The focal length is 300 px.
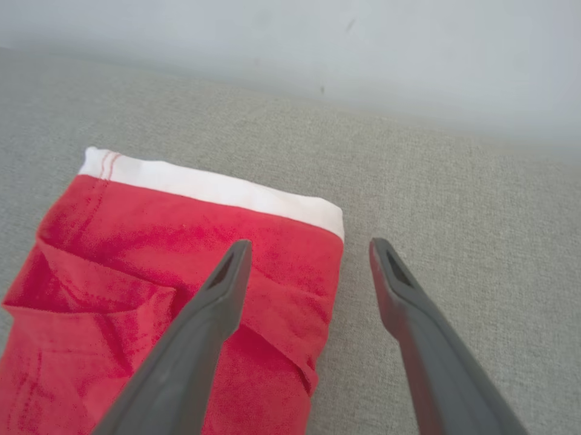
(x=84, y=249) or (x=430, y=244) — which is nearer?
(x=84, y=249)

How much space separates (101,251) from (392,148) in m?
0.210

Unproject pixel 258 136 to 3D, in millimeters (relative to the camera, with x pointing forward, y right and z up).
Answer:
(252, -26, 67)

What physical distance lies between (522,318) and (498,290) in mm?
21

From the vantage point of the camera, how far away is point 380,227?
196mm

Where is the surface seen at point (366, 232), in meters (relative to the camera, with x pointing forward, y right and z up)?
(0.196, 0.052, -0.010)

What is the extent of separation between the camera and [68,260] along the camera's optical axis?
15.6cm

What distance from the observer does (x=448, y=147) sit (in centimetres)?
23.2

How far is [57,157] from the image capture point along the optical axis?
25.6 centimetres

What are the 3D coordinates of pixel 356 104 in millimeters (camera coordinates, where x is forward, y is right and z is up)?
(402, 89, 152)

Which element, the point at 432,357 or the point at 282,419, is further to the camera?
the point at 282,419

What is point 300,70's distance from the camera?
38.8 cm

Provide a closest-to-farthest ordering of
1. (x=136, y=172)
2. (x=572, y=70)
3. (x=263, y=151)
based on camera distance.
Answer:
(x=136, y=172) < (x=263, y=151) < (x=572, y=70)

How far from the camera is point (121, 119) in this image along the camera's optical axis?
0.275 metres

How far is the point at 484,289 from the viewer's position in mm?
168

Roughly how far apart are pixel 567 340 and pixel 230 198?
0.215m

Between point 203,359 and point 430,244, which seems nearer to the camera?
point 203,359

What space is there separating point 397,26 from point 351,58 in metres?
0.062

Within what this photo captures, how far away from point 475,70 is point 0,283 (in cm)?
45.9

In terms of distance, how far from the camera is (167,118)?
27.2cm

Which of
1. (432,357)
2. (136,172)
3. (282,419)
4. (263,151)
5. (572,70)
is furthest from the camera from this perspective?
(572,70)

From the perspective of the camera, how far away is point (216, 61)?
423 millimetres
